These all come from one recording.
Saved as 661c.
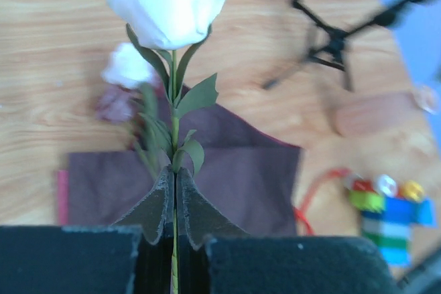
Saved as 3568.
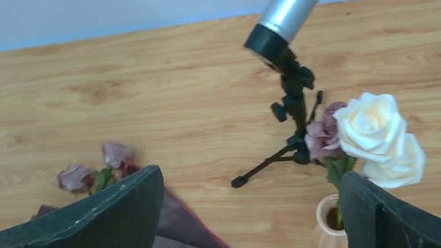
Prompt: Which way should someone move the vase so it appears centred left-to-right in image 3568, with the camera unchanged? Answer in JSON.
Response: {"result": "left"}

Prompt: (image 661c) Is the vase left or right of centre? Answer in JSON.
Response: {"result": "right"}

